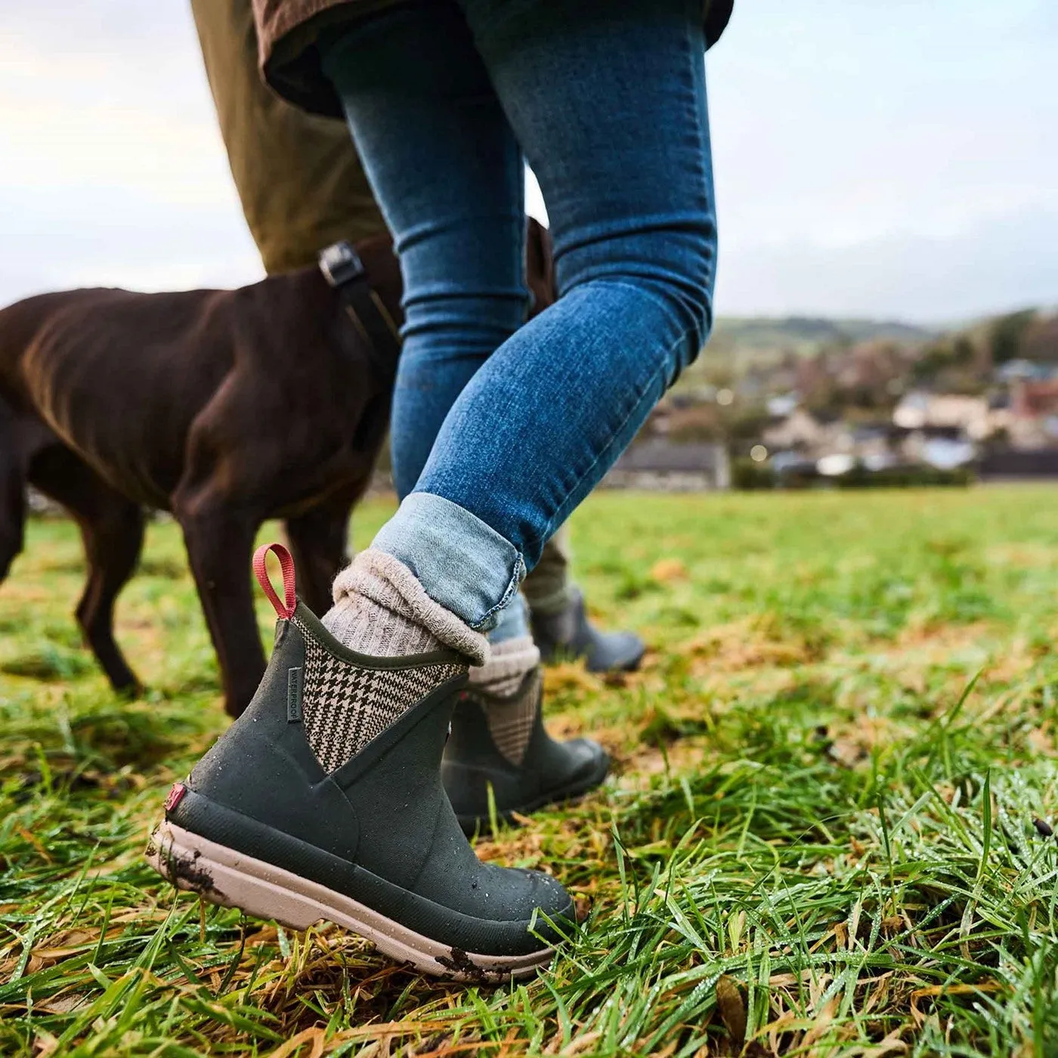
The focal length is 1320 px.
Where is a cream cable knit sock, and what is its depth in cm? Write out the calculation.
Pixel: (394, 613)
Edge pixels: (333, 587), (488, 653)
Span in the image = sqrt((488 - 333)^2 + (653 - 587)^2) = 168 px
Real span: about 11.5 cm
Distance from the camera = focal length * real span / span in the image = 1320 * 11.5 / 168 = 90.4 cm
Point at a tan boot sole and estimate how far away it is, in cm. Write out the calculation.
Pixel: (314, 907)
Edge pixels: (150, 848), (527, 975)
Span in the image = sqrt((527 - 150)^2 + (975 - 848)^2) = 398 px
Real span: about 26.2 cm
Distance from the camera = focal length * real span / span in the image = 1320 * 26.2 / 398 = 86.9 cm
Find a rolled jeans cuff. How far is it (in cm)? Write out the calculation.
Pixel: (454, 557)
Edge pixels: (397, 509), (509, 601)
Span in the image = sqrt((509 - 397)^2 + (601 - 509)^2) = 145 px
Real span: about 9.9 cm
Distance from the camera = focal length * real span / span in the image = 1320 * 9.9 / 145 = 90.1 cm
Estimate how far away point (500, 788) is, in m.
1.179
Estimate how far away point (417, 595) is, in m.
0.884
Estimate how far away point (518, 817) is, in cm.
116.4
